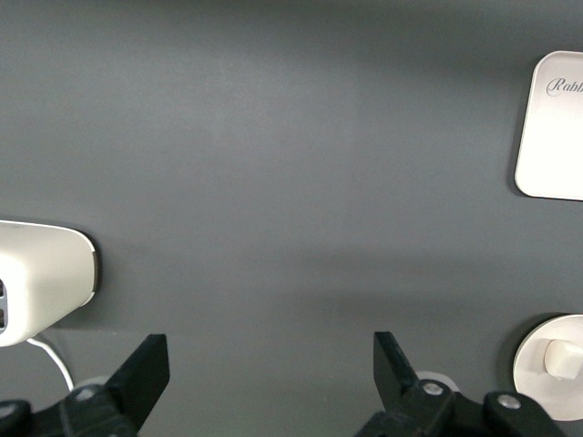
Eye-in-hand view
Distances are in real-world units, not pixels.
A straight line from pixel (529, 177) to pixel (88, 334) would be 0.788 meters long.
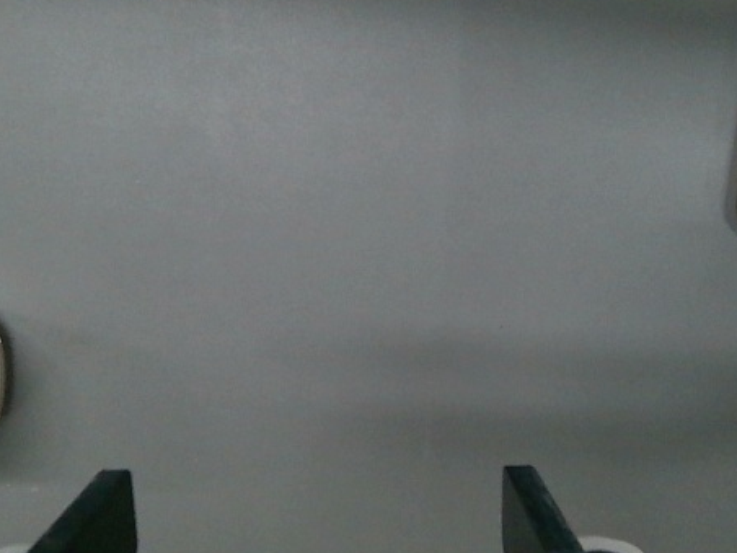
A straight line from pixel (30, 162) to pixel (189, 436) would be 0.294 meters long.
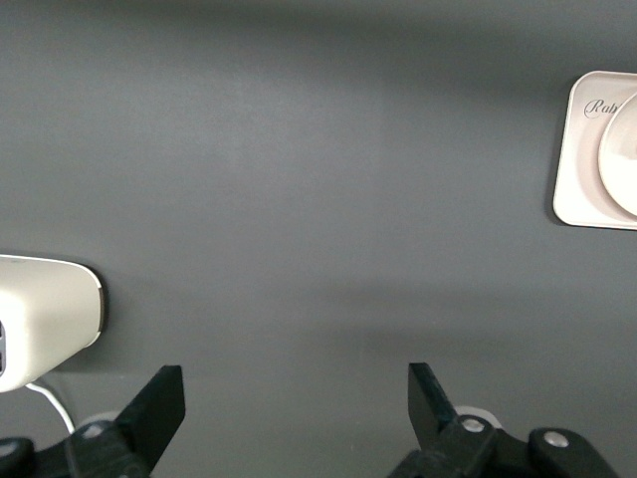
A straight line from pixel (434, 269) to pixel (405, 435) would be 0.283 meters long.
